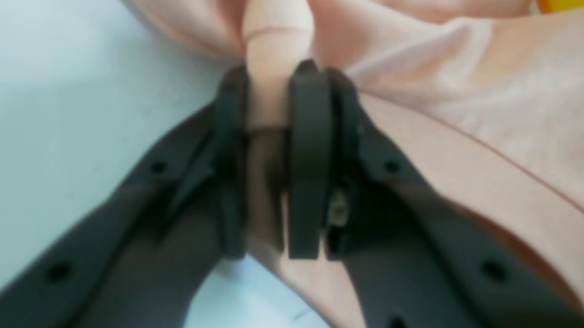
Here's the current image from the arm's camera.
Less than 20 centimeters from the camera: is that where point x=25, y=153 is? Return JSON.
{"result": true}
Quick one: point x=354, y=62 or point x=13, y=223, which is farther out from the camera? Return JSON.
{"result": "point x=354, y=62"}
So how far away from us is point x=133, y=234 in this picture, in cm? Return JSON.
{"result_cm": 6.8}
